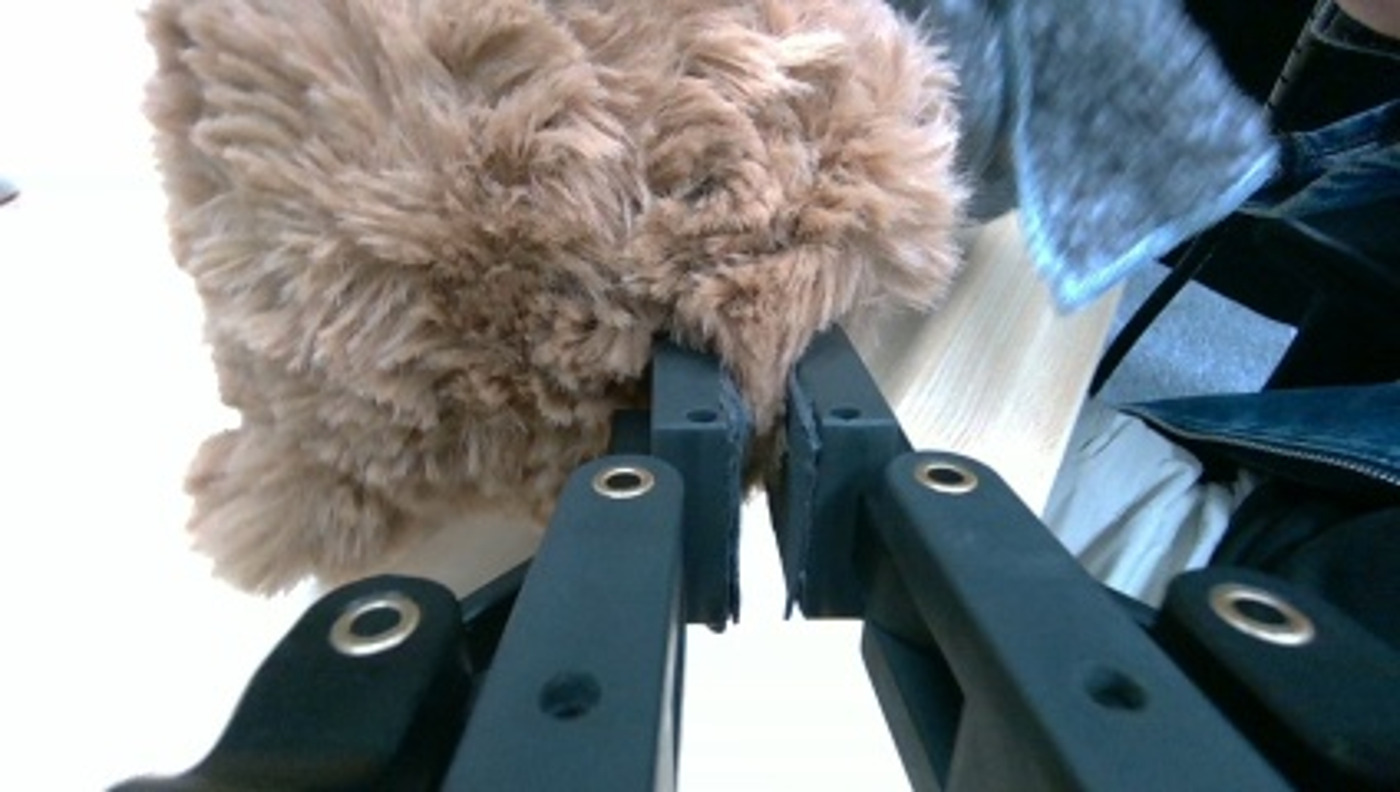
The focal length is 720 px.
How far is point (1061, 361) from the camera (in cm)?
26.5
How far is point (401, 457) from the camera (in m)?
0.116
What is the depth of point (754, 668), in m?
0.178
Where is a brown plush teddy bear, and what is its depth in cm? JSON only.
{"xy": [546, 249], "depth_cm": 9.3}
